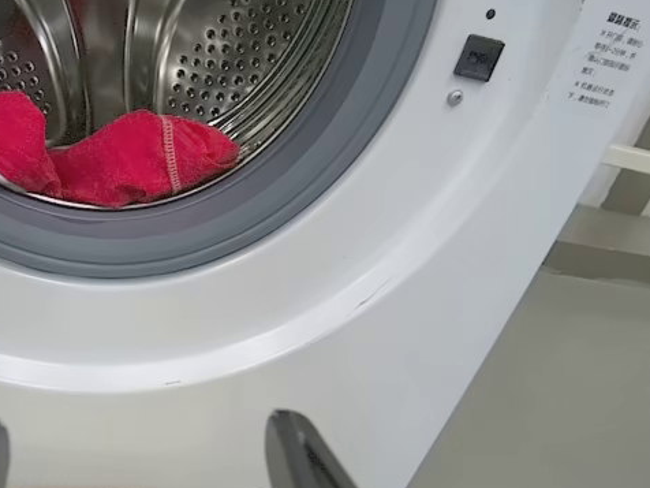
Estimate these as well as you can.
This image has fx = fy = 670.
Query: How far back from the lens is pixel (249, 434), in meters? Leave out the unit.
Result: 0.462
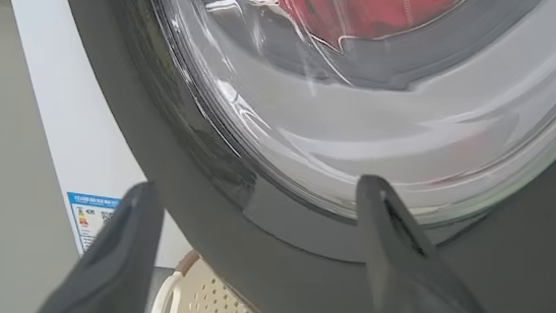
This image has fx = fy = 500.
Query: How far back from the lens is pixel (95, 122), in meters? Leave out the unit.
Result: 0.467
